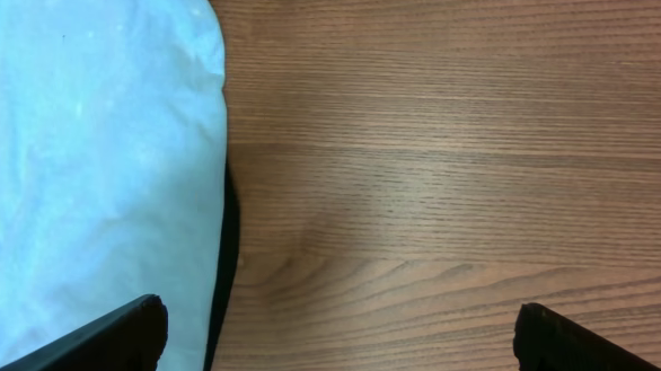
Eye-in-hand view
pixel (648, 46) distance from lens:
0.296m.
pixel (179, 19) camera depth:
0.275m.
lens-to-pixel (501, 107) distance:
0.297m.
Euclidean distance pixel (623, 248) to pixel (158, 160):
0.379m.
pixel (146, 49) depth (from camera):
0.267m.
